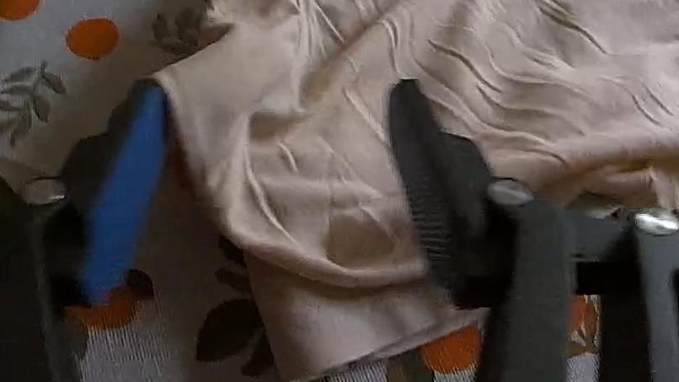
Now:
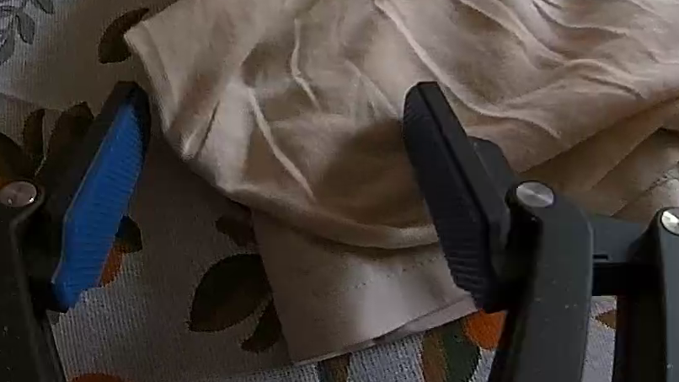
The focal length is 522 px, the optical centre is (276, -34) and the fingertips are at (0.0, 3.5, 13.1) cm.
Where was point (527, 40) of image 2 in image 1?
[471, 120]
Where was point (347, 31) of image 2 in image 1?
[321, 114]
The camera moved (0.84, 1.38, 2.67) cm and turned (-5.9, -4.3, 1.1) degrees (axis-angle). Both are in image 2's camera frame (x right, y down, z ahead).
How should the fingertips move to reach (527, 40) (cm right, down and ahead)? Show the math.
Same point in image 1: (471, 120)
Lens distortion: too large to triangulate
Depth by eye ≈ 13.6 cm
Right of the camera ≈ 7.2 cm
Down from the camera ≈ 2.1 cm
Offset = (right, down, depth) − fingertips = (7.2, 2.1, 13.6) − (0.0, 3.5, 13.1) = (7.2, -1.4, 0.5) cm
Is that point where the fingertips would close? no
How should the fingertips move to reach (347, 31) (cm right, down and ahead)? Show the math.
Same point in image 1: (321, 114)
Lens distortion: too large to triangulate
Depth by eye ≈ 13.6 cm
Right of the camera = (x − centre x) × depth / focal length = (347 − 276) × 13.6 / 522 = 1.8 cm
Down from the camera = (y − centre y) × depth / focal length = (31 − (-34)) × 13.6 / 522 = 1.7 cm
Offset = (right, down, depth) − fingertips = (1.8, 1.7, 13.6) − (0.0, 3.5, 13.1) = (1.8, -1.8, 0.5) cm
Is that point where the fingertips would close? maybe
